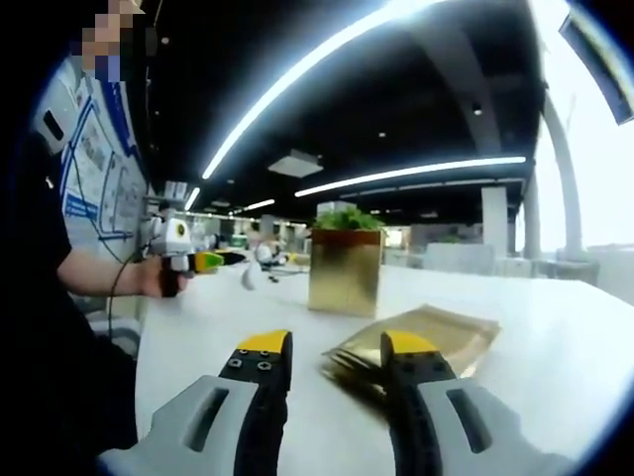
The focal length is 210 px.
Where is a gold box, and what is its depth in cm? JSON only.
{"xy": [344, 257], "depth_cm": 34.8}
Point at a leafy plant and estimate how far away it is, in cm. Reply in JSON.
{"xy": [351, 218], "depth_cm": 99.9}
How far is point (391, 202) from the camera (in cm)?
562.8
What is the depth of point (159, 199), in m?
4.374
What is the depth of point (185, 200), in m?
4.906
